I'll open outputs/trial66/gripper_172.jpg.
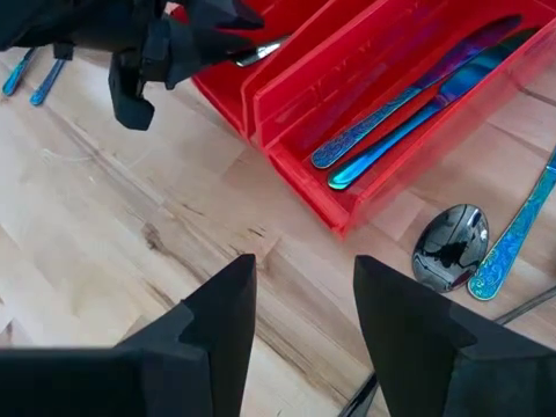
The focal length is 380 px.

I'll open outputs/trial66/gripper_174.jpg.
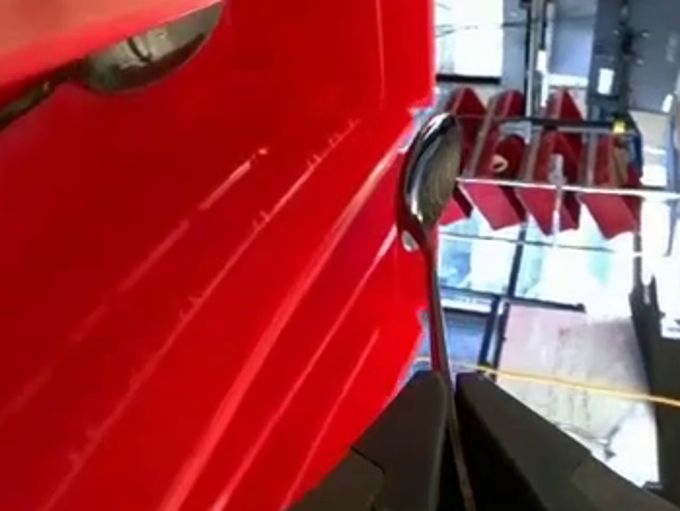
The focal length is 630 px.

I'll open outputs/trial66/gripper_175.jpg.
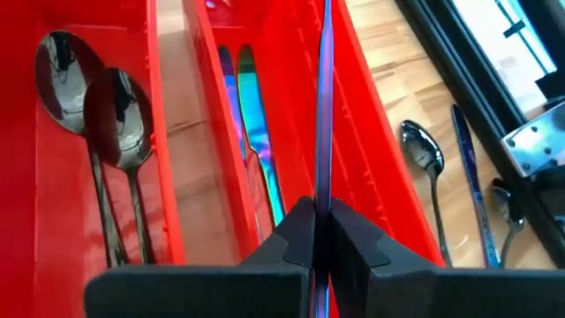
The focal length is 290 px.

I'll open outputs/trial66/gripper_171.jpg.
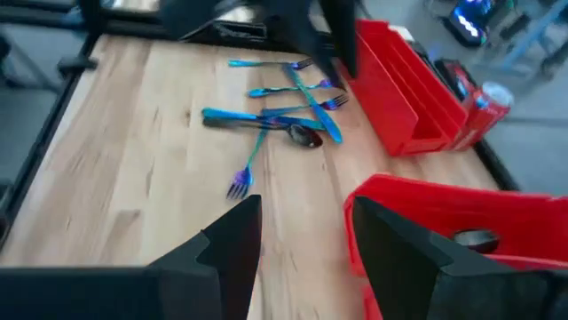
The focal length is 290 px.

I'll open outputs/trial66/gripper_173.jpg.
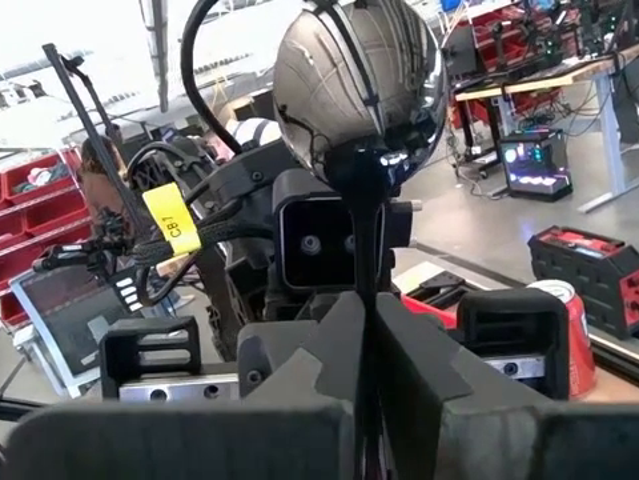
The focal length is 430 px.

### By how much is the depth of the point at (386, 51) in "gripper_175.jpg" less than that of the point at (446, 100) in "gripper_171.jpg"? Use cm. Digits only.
14.8

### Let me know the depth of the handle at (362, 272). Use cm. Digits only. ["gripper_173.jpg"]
10.1

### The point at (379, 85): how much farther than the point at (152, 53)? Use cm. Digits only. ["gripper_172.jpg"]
7.4

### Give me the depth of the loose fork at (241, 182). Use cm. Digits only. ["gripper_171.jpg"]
42.2

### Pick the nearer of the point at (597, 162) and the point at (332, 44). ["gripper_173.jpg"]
point at (332, 44)

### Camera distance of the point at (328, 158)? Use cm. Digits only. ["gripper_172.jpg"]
33.0

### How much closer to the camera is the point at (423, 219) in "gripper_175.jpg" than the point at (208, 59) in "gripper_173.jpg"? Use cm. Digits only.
410.8

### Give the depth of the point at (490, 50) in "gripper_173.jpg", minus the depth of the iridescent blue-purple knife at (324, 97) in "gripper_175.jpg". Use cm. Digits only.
340.8

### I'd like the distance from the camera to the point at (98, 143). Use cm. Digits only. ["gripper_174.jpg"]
24.3

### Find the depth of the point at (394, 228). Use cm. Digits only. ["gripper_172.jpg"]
30.5

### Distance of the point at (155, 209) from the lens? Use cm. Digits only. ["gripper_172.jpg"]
35.9

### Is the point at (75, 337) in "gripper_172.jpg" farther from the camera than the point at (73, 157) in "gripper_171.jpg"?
No.

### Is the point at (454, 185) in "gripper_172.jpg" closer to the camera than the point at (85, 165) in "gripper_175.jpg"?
No.

